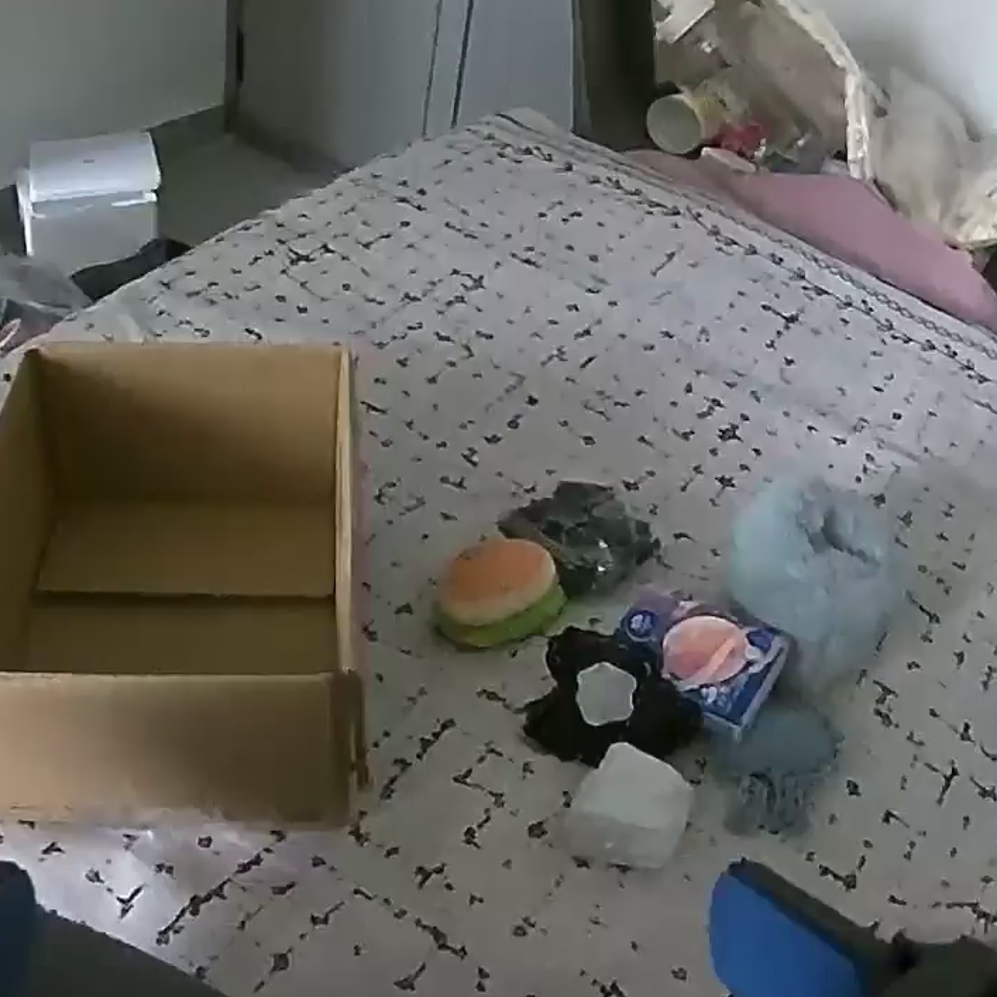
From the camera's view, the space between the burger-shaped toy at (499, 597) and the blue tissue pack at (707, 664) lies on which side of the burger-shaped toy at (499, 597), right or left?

right

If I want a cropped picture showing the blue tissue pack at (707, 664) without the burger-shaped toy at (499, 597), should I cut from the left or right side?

left

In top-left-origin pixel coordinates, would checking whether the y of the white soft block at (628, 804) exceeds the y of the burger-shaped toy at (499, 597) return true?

yes

